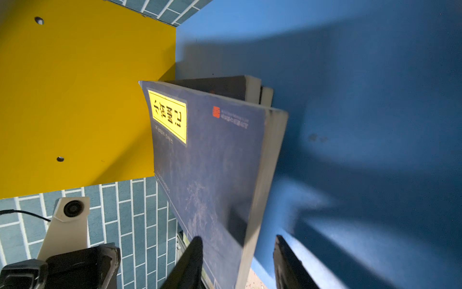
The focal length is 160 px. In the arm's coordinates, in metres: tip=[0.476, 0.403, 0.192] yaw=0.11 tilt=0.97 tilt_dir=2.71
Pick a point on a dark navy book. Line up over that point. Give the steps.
Dark navy book: at (217, 136)
Spot straight below the gripper: (233, 242)
Gap right in the image ≈ -0.008 m
Gap up in the image ≈ 0.057 m
Image right, in the arm's axes = (cos(yaw), sin(yaw)) = (cos(0.11), sin(0.11)) = (0.994, 0.110)
Image up, in the arm's axes = (-sin(yaw), cos(yaw)) = (-0.110, 0.994)
Move = gap right · image right + gap up · image up = -0.008 · (0.994, 0.110) + 0.057 · (-0.110, 0.994) = (-0.014, 0.056) m
New position = tip + move = (0.476, 0.403) + (-0.014, 0.056) = (0.462, 0.459) m
Distance to move = √((-0.014)² + 0.056²) = 0.058 m
Lined up before moving (within 0.02 m)? 0.058 ≥ 0.02, so no
